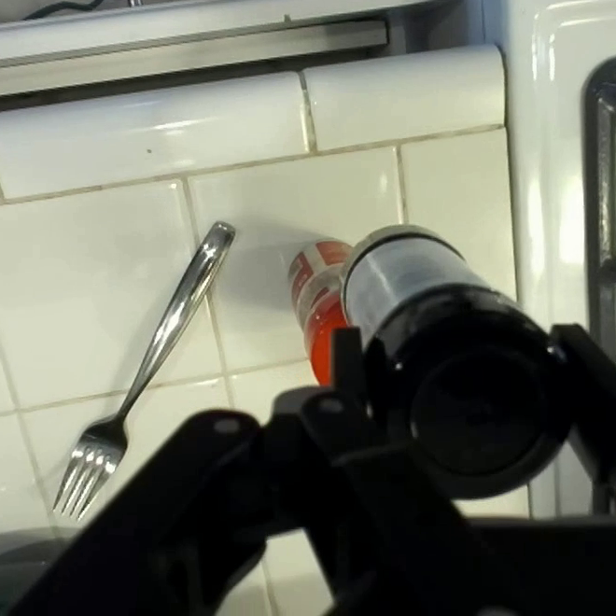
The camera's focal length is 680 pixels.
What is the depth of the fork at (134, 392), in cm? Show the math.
Real size ≈ 18.4 cm
Edge pixels: (61, 514), (233, 227)
Apparent size = sqrt((233 - 61)^2 + (514 - 227)^2) = 335 px
Distance = focal length * real size / apparent size = 680 * 18.4 / 335 = 37.3 cm
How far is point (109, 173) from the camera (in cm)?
34.0
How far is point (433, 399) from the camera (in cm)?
14.7
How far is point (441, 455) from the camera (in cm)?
15.0
